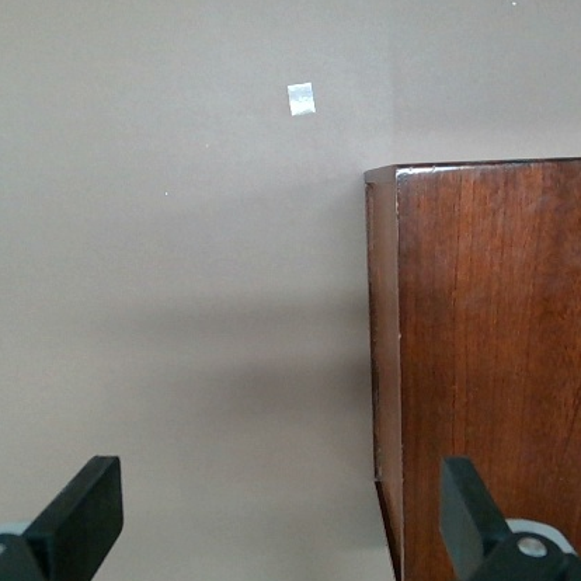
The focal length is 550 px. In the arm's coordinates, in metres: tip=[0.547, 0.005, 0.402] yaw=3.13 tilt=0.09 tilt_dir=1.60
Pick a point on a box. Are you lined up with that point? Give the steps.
Box: pixel (564, 375)
Where the gripper would land: (304, 261)
Error right in the image ≈ 0.180 m
Error up in the image ≈ -0.049 m
Image right, in the arm's axes = (cos(yaw), sin(yaw)) = (cos(3.13), sin(3.13)) = (-1.000, 0.012)
Image up, in the arm's axes = (-sin(yaw), cos(yaw)) = (-0.012, -1.000)
Move = error right × image right + error up × image up = 0.180 × (-1.000, 0.012) + (-0.049) × (-0.012, -1.000) = (-0.179, 0.051) m
Goal = tip + move = (0.547, 0.005) + (-0.179, 0.051) = (0.368, 0.056) m
Distance to move = √((-0.179)² + 0.051²) = 0.186 m
Lined up (within 0.02 m)? 0.186 ≥ 0.02, so no
